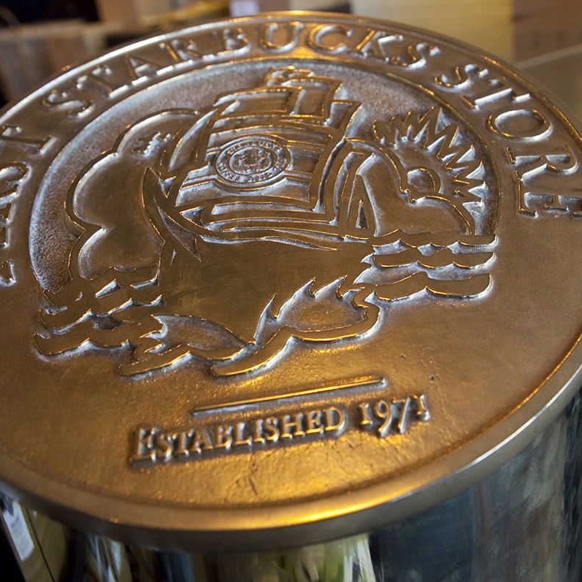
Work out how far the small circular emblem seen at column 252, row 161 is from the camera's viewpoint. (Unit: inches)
Approximately 18.5 inches.
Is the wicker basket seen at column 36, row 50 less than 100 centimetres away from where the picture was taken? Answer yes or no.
No.
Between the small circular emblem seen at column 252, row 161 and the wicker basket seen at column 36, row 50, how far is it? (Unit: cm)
Approximately 185.5 centimetres.
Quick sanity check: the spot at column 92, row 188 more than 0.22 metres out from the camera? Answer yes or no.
Yes.
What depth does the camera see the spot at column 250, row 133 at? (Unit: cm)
Approximately 48.4 centimetres.
